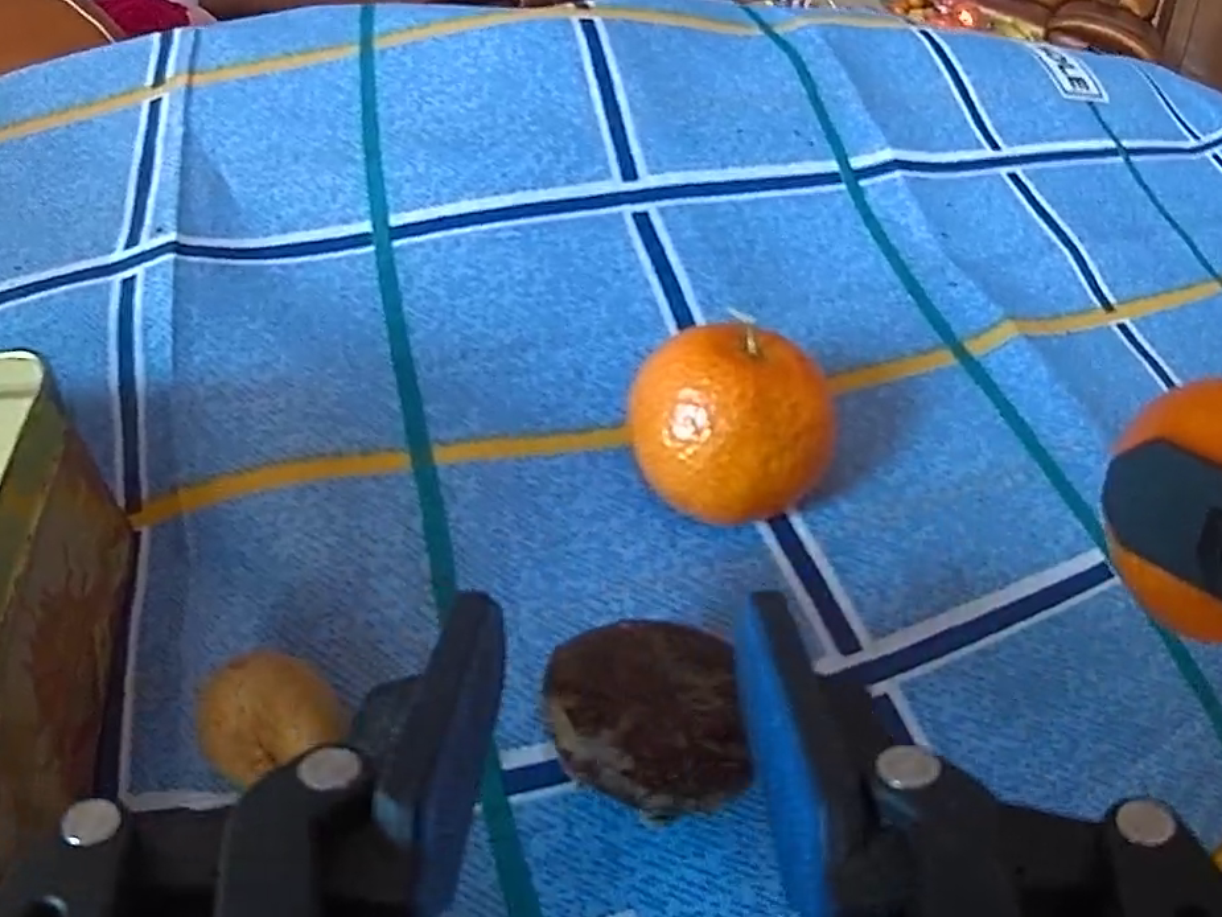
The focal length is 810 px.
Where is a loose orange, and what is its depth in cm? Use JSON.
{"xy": [729, 422], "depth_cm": 16.3}
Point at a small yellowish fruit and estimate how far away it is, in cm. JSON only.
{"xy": [264, 712], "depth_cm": 12.1}
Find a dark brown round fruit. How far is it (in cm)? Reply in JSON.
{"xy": [647, 732], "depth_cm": 11.6}
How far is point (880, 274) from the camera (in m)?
0.24
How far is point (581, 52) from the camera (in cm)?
25.3
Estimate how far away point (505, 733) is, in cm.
13.9
